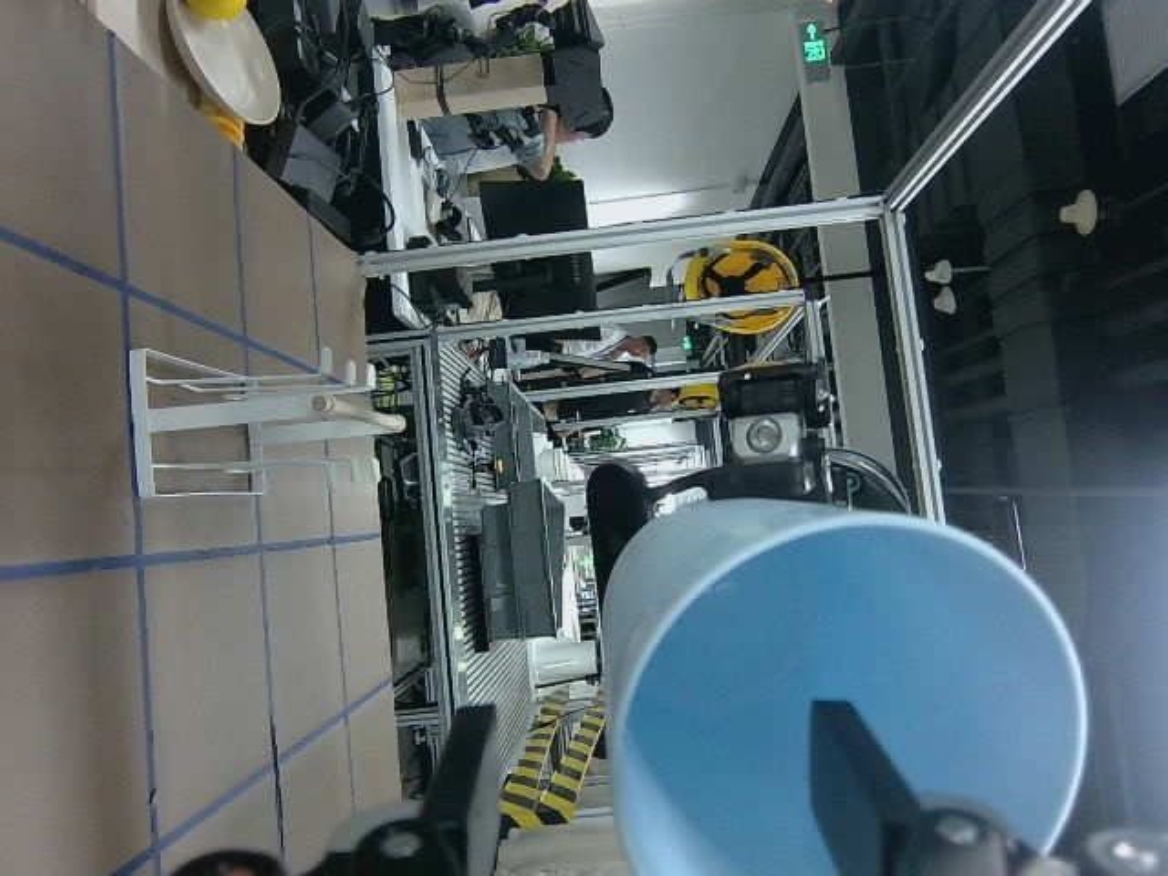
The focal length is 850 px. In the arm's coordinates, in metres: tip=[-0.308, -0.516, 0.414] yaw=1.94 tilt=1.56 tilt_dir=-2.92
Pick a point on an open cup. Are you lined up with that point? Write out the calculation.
Open cup: at (789, 630)
Going straight down, the gripper lands at: (654, 744)
Error right in the image ≈ 0.013 m
Error up in the image ≈ 0.065 m
Image right, in the arm's axes = (cos(yaw), sin(yaw)) = (cos(1.94), sin(1.94)) = (-0.361, 0.933)
Image up, in the arm's axes = (-sin(yaw), cos(yaw)) = (-0.933, -0.361)
Move = error right × image right + error up × image up = 0.013 × (-0.361, 0.933) + 0.065 × (-0.933, -0.361) = (-0.065, -0.011) m
New position = tip + move = (-0.308, -0.516) + (-0.065, -0.011) = (-0.373, -0.527) m
Length of the move = √((-0.065)² + (-0.011)²) = 0.066 m
Lined up (within 0.02 m)? 0.066 ≥ 0.02, so no
